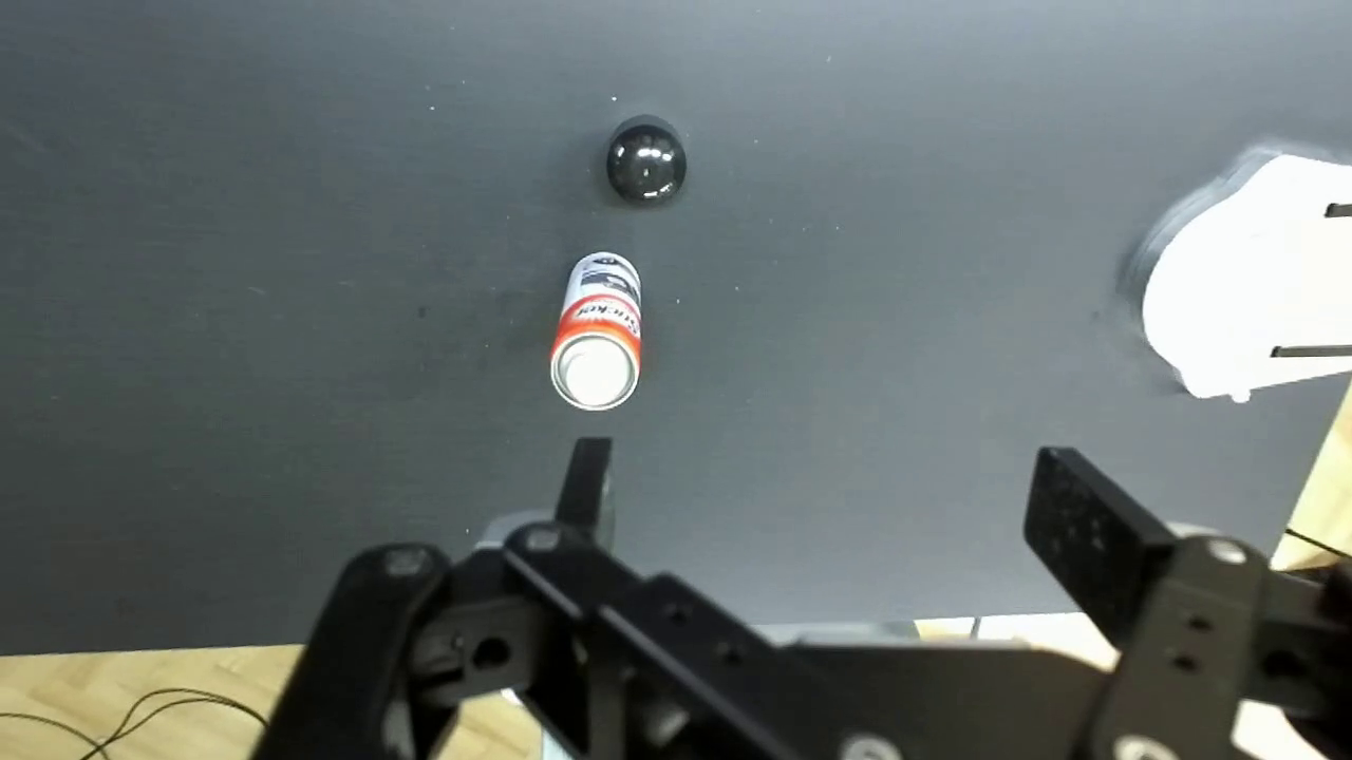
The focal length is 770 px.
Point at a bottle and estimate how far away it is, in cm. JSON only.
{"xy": [601, 317], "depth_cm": 46.0}
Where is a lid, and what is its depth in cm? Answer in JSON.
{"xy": [646, 164], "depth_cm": 49.3}
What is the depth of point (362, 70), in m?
0.501
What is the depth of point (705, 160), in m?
0.540
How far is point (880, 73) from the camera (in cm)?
51.9
